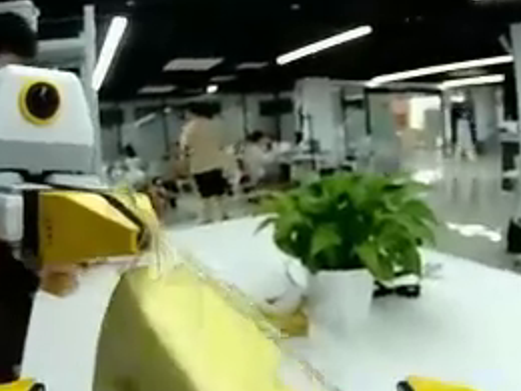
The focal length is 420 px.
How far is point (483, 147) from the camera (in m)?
4.89
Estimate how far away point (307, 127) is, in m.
5.61
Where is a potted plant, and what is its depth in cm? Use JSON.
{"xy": [357, 229], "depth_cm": 75.6}
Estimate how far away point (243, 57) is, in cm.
557.4
